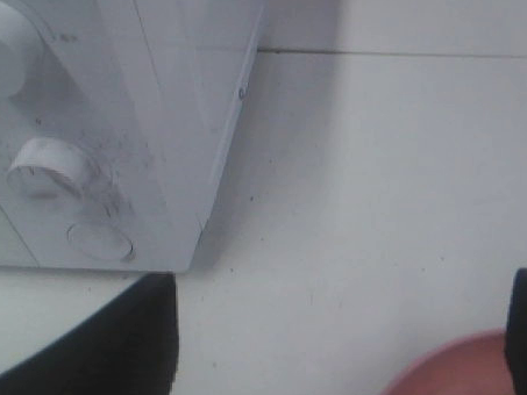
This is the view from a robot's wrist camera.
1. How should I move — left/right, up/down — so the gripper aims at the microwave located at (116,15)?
left: 0.091 metres; up: 0.042 metres
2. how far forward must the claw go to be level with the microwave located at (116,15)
0.149 metres
